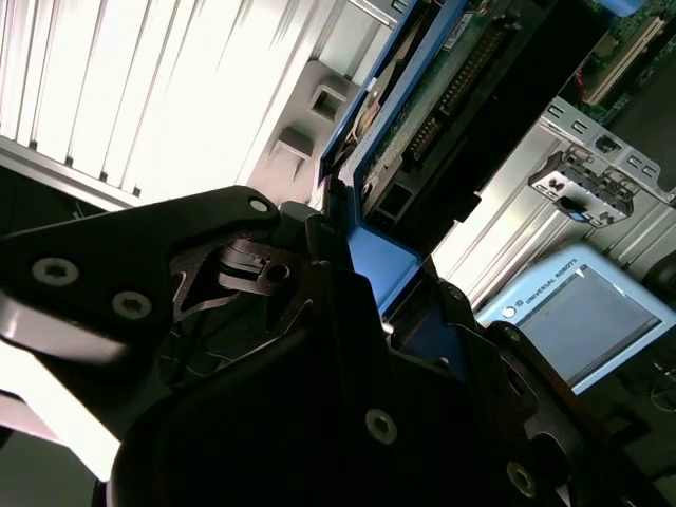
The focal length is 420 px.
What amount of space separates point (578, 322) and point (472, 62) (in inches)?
21.60

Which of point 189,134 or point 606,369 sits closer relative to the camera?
point 189,134

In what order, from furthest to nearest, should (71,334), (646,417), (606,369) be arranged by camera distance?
(646,417) > (606,369) > (71,334)

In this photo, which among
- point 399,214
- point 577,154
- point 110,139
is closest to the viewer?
point 399,214

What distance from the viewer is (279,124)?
1.485 feet

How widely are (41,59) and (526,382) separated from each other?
0.527 meters

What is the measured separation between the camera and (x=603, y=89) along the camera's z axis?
414 mm

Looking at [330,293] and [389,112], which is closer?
[330,293]

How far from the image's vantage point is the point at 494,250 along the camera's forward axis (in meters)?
0.541

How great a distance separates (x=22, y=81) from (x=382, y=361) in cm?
53.1

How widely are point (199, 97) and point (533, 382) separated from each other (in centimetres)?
43.6

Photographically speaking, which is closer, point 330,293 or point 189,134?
point 330,293

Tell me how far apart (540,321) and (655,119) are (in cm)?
28.0

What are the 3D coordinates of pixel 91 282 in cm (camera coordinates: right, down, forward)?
(-4.0, 0.5, 6.8)

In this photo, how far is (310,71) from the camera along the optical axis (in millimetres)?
425

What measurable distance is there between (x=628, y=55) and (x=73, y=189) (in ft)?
2.013

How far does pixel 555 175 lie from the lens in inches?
13.62

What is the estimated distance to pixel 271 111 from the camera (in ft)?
1.481

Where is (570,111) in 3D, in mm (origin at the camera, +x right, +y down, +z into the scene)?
(159, -95, 280)

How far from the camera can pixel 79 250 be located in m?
0.072

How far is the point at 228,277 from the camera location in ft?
0.347

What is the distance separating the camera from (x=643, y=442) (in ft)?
6.580

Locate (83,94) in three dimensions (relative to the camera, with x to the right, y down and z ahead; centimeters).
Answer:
(-27.0, -16.8, 44.2)
